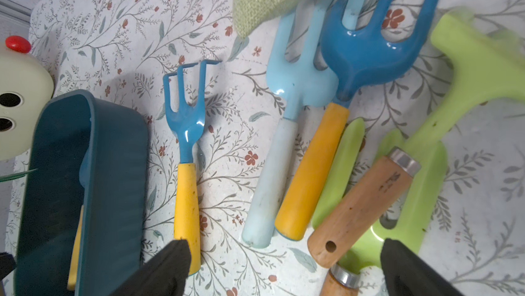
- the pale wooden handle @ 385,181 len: 7.9 cm
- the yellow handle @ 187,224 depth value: 20.7 cm
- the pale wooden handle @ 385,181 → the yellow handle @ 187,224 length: 18.7 cm
